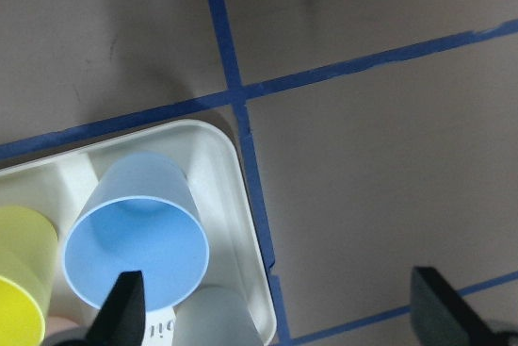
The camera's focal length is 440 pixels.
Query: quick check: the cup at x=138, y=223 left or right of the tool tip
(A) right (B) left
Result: B
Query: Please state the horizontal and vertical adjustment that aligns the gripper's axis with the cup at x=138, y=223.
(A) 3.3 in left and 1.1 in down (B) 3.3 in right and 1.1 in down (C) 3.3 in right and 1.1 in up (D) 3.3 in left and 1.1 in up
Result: A
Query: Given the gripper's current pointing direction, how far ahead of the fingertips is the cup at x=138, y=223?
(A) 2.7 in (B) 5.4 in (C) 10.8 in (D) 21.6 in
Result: B
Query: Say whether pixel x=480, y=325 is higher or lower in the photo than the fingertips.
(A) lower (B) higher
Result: A
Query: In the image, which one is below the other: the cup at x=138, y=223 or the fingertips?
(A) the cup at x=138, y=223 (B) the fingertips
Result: B
